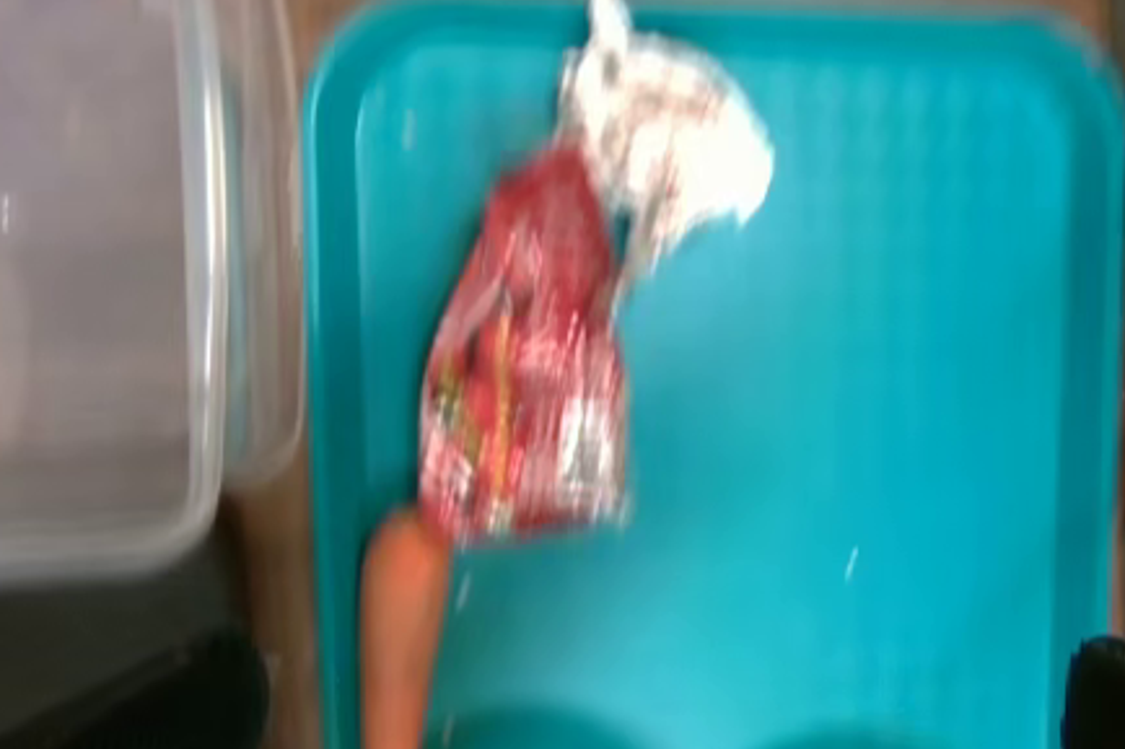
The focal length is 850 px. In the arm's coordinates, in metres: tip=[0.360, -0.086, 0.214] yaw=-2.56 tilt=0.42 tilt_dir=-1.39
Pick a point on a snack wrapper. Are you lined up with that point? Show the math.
Snack wrapper: pixel (524, 377)
Spot straight below the gripper: (568, 424)
Offset right in the picture ≈ -0.015 m
Offset up in the picture ≈ 0.017 m
Picture right, in the arm's axes = (cos(yaw), sin(yaw)) = (cos(-2.56), sin(-2.56)) = (-0.836, -0.549)
Picture up, in the arm's axes = (-sin(yaw), cos(yaw)) = (0.549, -0.836)
Move = offset right * picture right + offset up * picture up = -0.015 * (-0.836, -0.549) + 0.017 * (0.549, -0.836) = (0.022, -0.006) m
New position = tip + move = (0.360, -0.086) + (0.022, -0.006) = (0.382, -0.092) m
Length of the move = sqrt(0.022^2 + (-0.006)^2) = 0.023 m
Lined up (within 0.02 m)? 0.023 >= 0.02, so no
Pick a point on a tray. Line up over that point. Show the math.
Tray: pixel (760, 664)
Spot straight below the gripper: (568, 424)
Offset right in the picture ≈ 0.076 m
Offset up in the picture ≈ -0.100 m
Picture right, in the arm's axes = (cos(yaw), sin(yaw)) = (cos(-2.56), sin(-2.56)) = (-0.836, -0.549)
Picture up, in the arm's axes = (-sin(yaw), cos(yaw)) = (0.549, -0.836)
Move = offset right * picture right + offset up * picture up = 0.076 * (-0.836, -0.549) + (-0.100) * (0.549, -0.836) = (-0.118, 0.042) m
New position = tip + move = (0.360, -0.086) + (-0.118, 0.042) = (0.242, -0.044) m
Length of the move = sqrt((-0.118)^2 + 0.042^2) = 0.125 m
Lined up before the move (within 0.02 m)? 0.125 >= 0.02, so no
